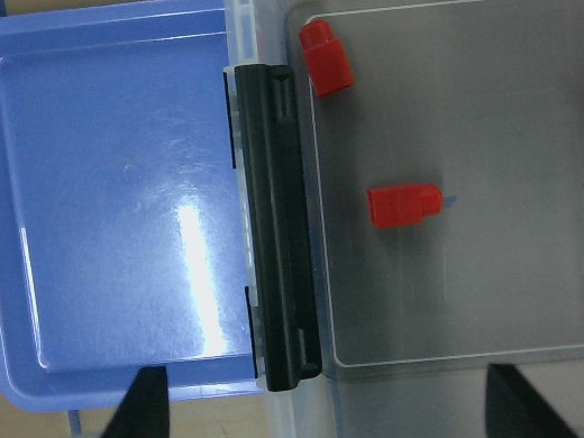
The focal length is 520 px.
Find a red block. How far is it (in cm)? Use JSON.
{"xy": [325, 55], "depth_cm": 41.0}
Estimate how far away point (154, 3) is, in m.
0.418
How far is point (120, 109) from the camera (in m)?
0.452
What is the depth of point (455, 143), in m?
0.445
